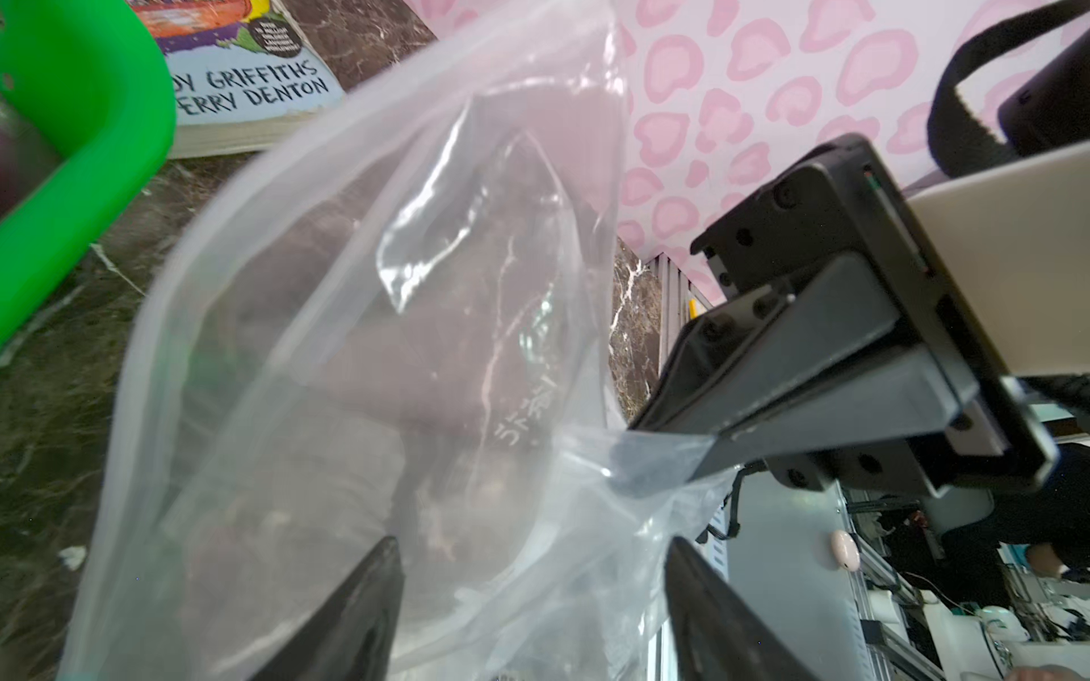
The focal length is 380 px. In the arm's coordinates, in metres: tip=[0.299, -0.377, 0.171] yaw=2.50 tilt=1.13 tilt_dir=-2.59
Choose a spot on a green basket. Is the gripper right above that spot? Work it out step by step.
Green basket: pixel (85, 81)
Going straight down, the gripper lands at: (341, 575)
Error right in the picture ≈ -0.151 m
Error up in the picture ≈ 0.154 m
Picture right, in the arm's axes = (cos(yaw), sin(yaw)) = (cos(2.50), sin(2.50)) = (-0.801, 0.598)
Picture up, in the arm's axes = (-sin(yaw), cos(yaw)) = (-0.598, -0.801)
Move = error right × picture right + error up × picture up = -0.151 × (-0.801, 0.598) + 0.154 × (-0.598, -0.801) = (0.029, -0.214) m
Goal = tip + move = (0.299, -0.377) + (0.029, -0.214) = (0.328, -0.591) m
Length of the move = √(0.029² + (-0.214)²) = 0.216 m
Lined up (within 0.02 m)? 0.216 ≥ 0.02, so no
